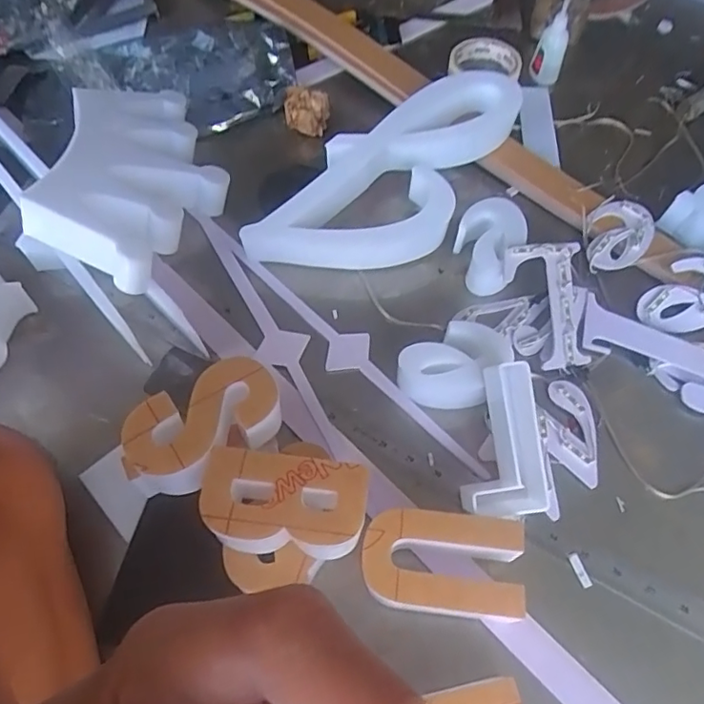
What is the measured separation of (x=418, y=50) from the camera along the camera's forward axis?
76.9 cm

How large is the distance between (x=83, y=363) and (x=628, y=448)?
1.632 ft

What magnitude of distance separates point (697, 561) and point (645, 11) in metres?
0.766

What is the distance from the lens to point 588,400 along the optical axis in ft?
1.636

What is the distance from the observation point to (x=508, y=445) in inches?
18.02

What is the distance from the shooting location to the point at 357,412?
502 millimetres

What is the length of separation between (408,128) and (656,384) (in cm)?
35.4

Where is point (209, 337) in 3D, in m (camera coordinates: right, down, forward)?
(-0.137, -0.014, 0.546)

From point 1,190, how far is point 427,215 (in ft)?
1.518

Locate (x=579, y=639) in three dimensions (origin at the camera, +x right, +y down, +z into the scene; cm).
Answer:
(16.8, 21.2, 41.9)

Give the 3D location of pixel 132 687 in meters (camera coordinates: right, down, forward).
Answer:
(-0.043, 0.066, 0.112)

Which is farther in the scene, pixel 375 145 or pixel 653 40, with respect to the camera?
pixel 653 40

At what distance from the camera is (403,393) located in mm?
509

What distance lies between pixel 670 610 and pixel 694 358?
223mm

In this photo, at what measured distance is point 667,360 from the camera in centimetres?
52.0

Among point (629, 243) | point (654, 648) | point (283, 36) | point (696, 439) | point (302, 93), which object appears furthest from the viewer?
point (283, 36)

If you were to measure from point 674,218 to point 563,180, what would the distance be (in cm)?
12.0

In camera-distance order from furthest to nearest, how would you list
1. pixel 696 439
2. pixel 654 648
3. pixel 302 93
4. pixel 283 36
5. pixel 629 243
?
pixel 283 36 > pixel 302 93 > pixel 629 243 > pixel 696 439 > pixel 654 648

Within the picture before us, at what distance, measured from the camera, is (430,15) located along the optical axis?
2.555 feet

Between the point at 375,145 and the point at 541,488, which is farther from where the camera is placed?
the point at 375,145

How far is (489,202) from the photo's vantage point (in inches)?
22.29

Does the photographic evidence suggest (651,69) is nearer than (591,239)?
No

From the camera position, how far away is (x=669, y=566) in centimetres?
43.6
